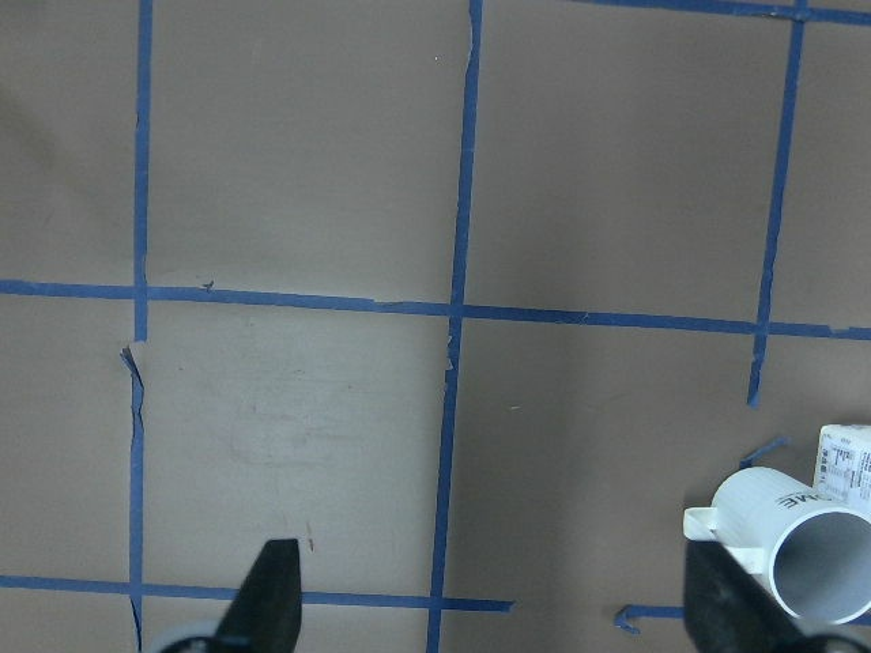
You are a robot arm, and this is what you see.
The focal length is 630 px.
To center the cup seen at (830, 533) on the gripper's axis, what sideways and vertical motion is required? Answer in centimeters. You'd move 27.2 cm right and 12.6 cm down.
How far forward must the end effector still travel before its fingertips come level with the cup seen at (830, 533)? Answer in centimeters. Roughly 28.9 cm.
